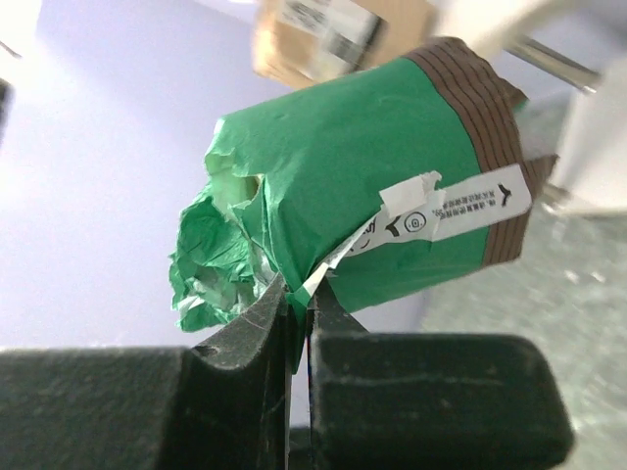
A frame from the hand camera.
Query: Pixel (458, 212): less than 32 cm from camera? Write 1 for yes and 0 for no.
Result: 1
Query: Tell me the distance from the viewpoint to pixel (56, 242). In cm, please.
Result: 70.8 cm
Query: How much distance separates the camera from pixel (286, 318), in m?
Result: 0.098 m
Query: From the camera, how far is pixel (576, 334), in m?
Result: 0.480 m
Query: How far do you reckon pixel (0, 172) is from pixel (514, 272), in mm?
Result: 906 mm
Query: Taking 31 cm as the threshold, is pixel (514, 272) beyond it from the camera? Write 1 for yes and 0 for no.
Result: 1
